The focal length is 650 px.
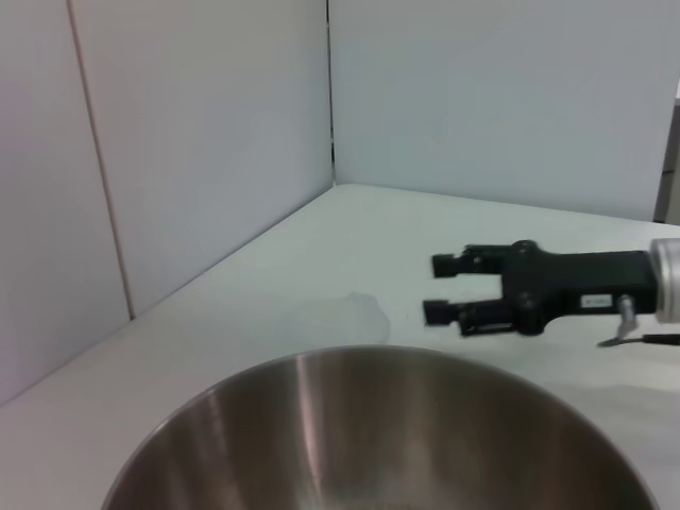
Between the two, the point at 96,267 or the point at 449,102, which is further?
the point at 449,102

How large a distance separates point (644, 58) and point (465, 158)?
215 millimetres

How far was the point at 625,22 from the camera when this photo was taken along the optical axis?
2.169 feet

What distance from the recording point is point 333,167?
875mm

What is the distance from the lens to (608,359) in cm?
48.4

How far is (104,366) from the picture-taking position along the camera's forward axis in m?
0.52

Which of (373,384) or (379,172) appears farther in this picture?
(379,172)

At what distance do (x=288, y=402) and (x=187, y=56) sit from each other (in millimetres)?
351

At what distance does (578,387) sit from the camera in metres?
0.46

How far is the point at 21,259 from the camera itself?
46.6 cm

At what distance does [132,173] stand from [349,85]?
370 millimetres

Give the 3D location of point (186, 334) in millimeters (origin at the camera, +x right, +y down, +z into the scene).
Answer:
(-124, 65, 551)

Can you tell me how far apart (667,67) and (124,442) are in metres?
0.62

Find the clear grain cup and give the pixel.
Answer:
[342,312]

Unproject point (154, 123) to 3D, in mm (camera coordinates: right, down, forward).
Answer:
(-152, -114, 555)

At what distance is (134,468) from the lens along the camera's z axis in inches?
11.01

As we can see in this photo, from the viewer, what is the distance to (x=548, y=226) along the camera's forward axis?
704 millimetres

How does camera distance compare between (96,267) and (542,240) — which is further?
(542,240)
